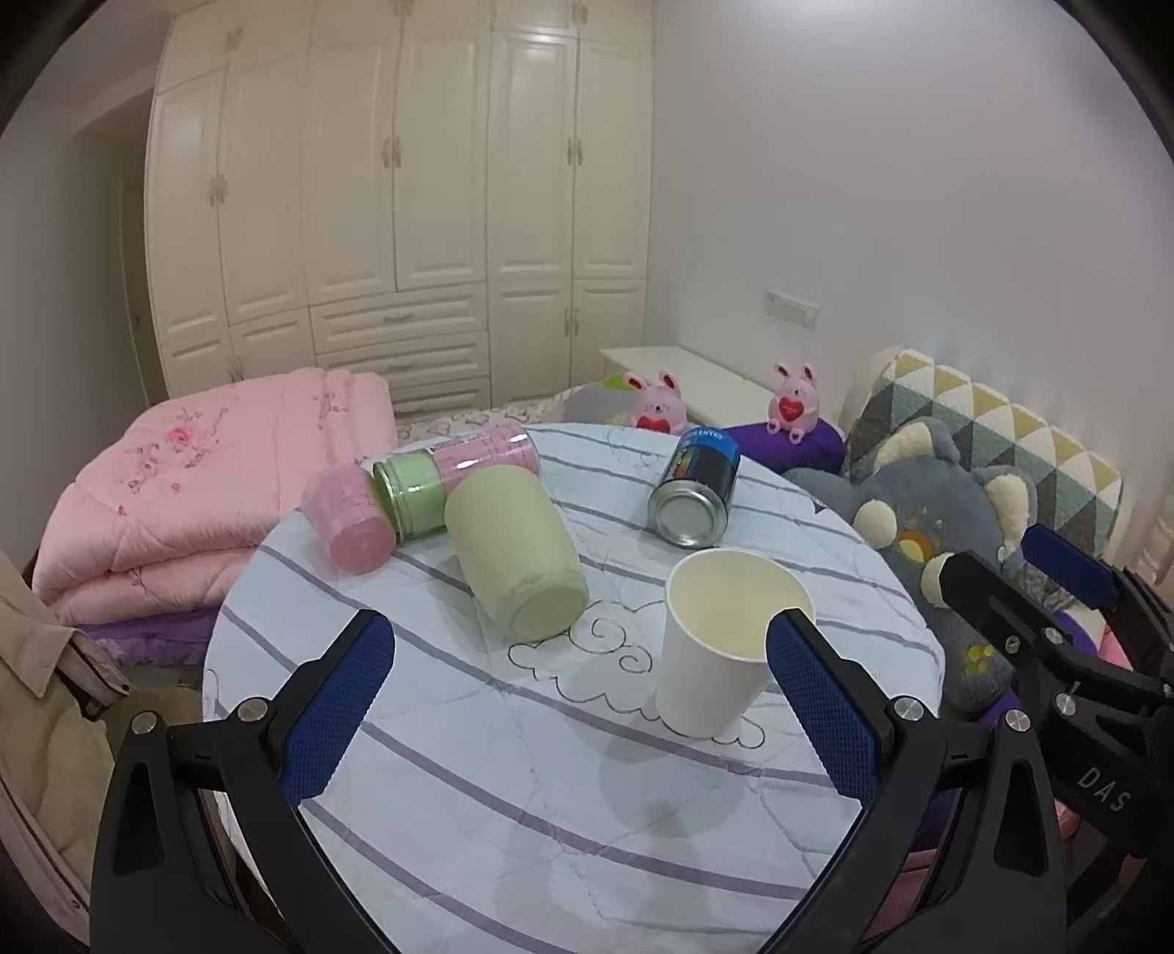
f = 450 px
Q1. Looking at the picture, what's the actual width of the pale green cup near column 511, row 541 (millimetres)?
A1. 70

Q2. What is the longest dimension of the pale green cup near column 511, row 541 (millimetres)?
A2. 120

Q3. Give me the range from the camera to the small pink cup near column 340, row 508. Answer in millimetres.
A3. 297

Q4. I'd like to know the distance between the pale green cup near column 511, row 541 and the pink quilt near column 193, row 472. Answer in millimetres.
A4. 893

